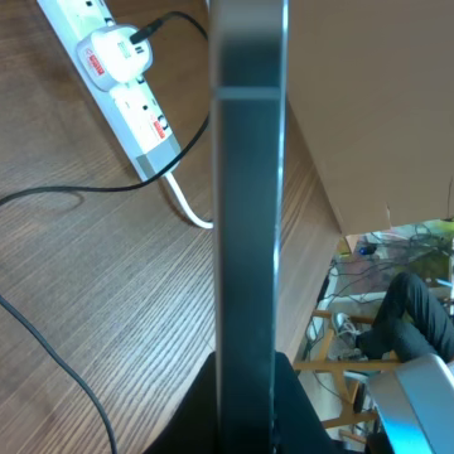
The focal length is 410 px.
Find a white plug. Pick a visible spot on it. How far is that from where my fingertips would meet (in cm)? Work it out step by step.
Where the fingertips would meet: at (244, 373), depth ≈ 9.5 cm
White plug: at (115, 61), depth ≈ 37.0 cm
Forward = object depth - fingertip depth = 37.0 - 9.5 = 27.5 cm
Right of the fingertips ≈ -12.1 cm
Down from the fingertips ≈ -18.6 cm
Distance = √(forward² + right² + down²) = √(27.5² + (-12.1)² + (-18.6)²) = 35.3 cm
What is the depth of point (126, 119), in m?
0.413
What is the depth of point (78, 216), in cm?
37.7
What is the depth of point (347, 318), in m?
2.018
